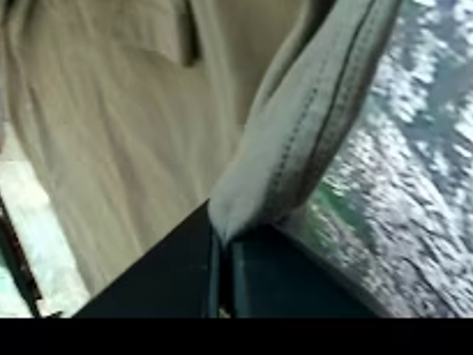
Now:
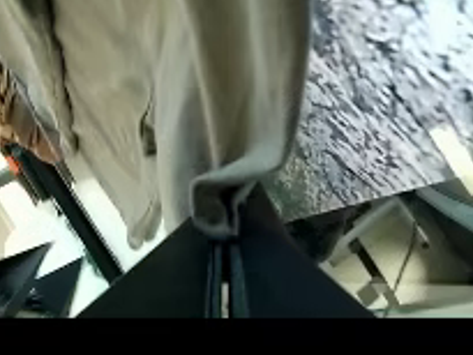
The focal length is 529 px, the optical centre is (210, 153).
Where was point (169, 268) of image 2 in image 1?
on the gripper
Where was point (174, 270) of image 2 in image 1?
on the gripper
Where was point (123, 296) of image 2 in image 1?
on the gripper
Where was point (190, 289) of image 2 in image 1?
on the gripper
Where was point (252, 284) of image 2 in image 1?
on the gripper
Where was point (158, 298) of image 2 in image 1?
on the gripper
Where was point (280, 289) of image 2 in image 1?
on the gripper
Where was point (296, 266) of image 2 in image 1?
on the gripper
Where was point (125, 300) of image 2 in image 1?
on the gripper
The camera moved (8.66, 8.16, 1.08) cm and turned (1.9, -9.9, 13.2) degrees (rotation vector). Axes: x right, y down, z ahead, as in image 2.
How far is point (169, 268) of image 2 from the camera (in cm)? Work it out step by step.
Same point in image 1: it moves with the camera, so can't triangulate
Estimated depth ~ 11.4 cm
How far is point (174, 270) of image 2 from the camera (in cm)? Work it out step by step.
Same point in image 1: it moves with the camera, so can't triangulate
Estimated depth ~ 11.3 cm
